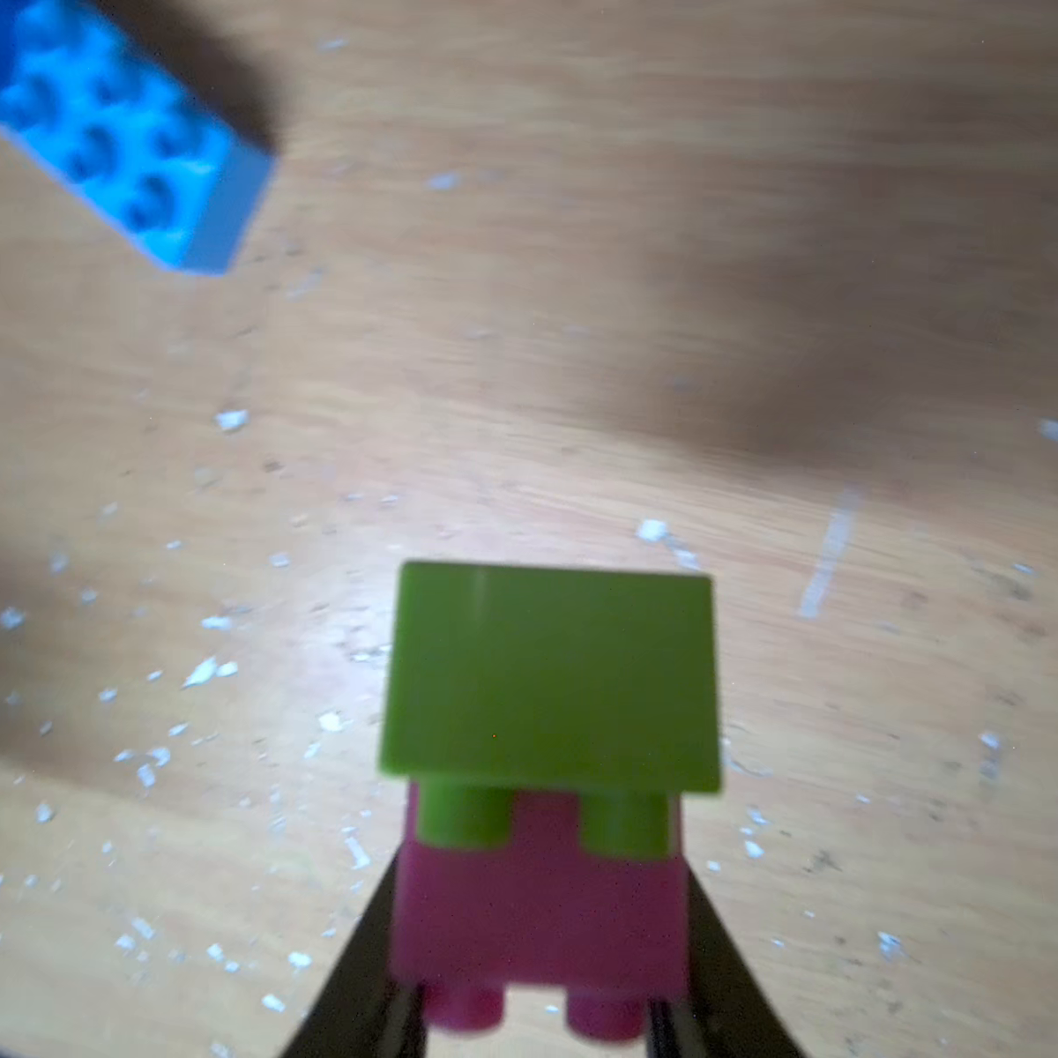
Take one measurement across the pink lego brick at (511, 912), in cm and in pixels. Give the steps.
Actual span ≈ 3.3 cm
Opposite edges: (394, 906), (687, 922)
Span in the image = √((687 − 394)² + (922 − 906)²) = 293 px
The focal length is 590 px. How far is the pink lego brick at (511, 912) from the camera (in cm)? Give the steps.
Depth = focal length × actual span / span in the image = 590 × 3.3 / 293 = 6.6 cm
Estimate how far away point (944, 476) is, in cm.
13.3
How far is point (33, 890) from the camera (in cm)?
24.4
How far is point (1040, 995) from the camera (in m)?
0.164
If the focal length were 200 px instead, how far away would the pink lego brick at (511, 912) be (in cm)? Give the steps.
Depth = focal length × actual span / span in the image = 200 × 3.3 / 293 = 2.3 cm
